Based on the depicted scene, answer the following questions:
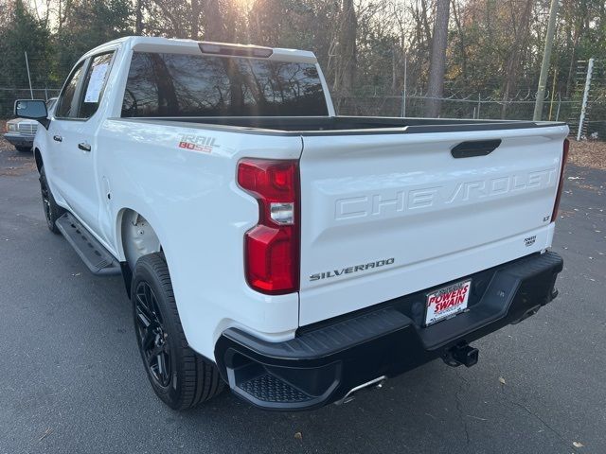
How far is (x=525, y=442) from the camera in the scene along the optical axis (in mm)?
2633

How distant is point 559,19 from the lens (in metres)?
20.5

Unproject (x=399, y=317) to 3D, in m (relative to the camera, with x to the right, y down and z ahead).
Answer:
(0.43, 0.41, 2.18)

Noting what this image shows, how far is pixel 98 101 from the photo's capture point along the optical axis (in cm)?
370

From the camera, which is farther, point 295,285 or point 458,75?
point 458,75

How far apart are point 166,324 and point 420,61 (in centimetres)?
2138

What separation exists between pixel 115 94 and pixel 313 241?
231 cm

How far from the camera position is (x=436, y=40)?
1616 centimetres

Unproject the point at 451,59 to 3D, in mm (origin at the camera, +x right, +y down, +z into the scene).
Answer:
(6829, -7746, 22375)

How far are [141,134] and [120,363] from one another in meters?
1.61

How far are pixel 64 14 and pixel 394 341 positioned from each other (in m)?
24.9

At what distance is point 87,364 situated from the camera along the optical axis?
3309mm

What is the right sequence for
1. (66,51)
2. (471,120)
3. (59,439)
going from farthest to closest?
1. (66,51)
2. (471,120)
3. (59,439)

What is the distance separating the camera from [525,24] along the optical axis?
65.7 ft

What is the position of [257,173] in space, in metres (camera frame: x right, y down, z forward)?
(-0.17, -0.20, 1.83)

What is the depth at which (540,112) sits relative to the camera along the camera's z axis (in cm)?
1351

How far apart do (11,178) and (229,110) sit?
837cm

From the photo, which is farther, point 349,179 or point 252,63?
point 252,63

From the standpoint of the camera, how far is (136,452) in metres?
2.53

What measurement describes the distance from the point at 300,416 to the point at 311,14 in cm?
1824

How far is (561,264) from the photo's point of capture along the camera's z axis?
294 centimetres

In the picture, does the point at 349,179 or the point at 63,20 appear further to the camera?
the point at 63,20

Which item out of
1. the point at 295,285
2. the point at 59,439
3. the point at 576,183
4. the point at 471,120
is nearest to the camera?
the point at 295,285
